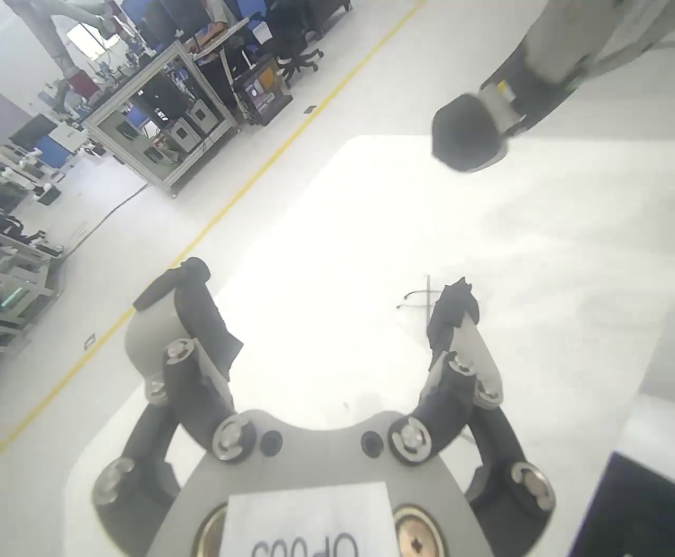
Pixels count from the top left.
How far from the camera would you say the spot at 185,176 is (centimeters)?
291.1 cm.
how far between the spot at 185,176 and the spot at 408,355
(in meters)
3.451 m.
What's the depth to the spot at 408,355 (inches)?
12.2 in.
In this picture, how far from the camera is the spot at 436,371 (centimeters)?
8.3 cm.
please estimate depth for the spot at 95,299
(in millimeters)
2406 mm.
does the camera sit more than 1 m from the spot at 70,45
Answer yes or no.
Yes.
